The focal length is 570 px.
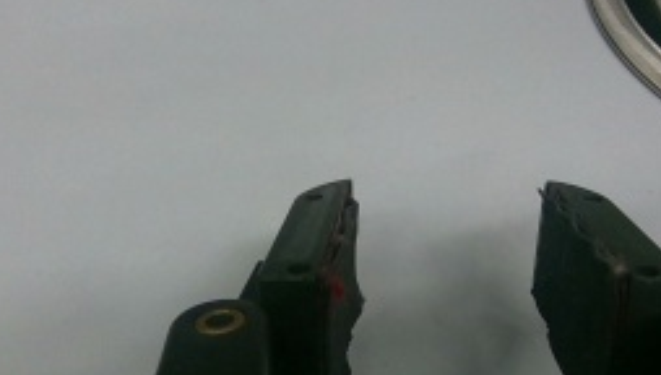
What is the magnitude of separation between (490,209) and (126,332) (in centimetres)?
8.2

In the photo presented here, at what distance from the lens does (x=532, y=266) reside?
11.7cm

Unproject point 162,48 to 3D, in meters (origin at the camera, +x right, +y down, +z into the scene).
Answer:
(-0.048, -0.040, 0.172)

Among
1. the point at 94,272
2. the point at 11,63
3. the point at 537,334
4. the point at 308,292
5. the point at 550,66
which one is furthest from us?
the point at 11,63

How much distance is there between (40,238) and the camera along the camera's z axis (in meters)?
0.136

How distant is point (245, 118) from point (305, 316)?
9.3 cm

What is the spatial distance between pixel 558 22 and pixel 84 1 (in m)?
0.146

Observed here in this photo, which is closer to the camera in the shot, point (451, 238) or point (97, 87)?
point (451, 238)

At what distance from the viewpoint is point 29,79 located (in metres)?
0.169

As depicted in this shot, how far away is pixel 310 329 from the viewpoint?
67mm

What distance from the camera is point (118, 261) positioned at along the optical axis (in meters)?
0.130

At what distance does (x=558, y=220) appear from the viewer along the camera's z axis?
80mm

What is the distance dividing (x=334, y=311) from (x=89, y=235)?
84mm

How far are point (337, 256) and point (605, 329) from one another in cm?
3.5

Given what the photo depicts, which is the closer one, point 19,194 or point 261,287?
point 261,287

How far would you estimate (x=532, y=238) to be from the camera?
122 mm

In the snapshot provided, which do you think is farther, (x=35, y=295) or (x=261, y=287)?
(x=35, y=295)

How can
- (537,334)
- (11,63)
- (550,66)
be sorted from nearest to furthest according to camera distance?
(537,334) → (550,66) → (11,63)

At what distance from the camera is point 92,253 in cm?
13.2

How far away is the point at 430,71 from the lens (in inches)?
6.12

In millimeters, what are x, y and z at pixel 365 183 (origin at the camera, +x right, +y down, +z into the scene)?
(9, -1, 135)

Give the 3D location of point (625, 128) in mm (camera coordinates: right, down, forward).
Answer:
(75, -15, 137)

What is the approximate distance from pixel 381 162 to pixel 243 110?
0.041 meters
